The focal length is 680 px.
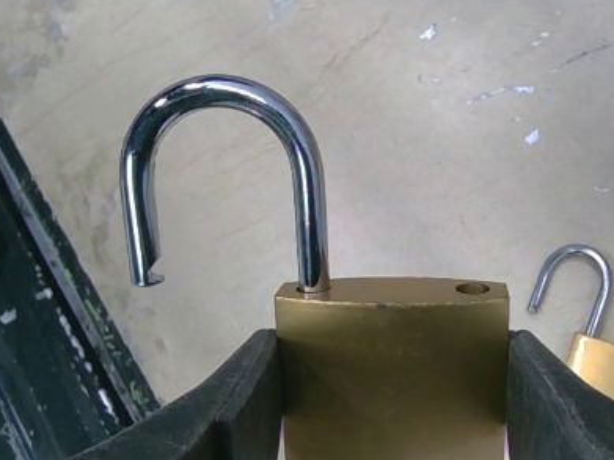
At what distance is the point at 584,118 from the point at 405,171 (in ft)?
0.270

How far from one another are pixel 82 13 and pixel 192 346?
210 mm

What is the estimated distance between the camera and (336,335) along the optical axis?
5.34 inches

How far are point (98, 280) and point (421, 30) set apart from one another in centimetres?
22.1

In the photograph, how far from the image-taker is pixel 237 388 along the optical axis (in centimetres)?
10.7

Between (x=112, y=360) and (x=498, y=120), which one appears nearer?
(x=498, y=120)

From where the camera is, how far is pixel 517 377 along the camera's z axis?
11.6cm

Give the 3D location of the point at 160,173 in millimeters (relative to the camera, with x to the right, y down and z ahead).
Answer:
(-77, -30, 383)

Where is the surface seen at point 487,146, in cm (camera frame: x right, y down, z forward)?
(8.0, -3.7, 29.6)

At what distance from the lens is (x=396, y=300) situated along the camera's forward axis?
133 millimetres

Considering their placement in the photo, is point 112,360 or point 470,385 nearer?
point 470,385

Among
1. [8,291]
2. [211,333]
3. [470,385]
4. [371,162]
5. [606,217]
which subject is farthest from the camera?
[8,291]

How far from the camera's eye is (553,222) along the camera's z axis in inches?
10.92

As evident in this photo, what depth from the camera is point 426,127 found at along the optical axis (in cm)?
31.1

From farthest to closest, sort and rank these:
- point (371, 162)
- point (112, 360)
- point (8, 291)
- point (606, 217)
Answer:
point (8, 291)
point (112, 360)
point (371, 162)
point (606, 217)

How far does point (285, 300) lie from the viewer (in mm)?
138

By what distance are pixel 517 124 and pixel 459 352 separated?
18.4 cm

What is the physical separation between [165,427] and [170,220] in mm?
290

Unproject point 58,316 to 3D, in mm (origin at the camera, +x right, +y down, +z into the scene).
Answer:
(-138, 49, 404)

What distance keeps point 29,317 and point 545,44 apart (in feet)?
1.040

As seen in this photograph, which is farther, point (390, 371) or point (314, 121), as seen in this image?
point (314, 121)

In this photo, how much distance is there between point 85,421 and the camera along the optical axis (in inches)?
15.12

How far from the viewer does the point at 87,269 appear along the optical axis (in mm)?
400
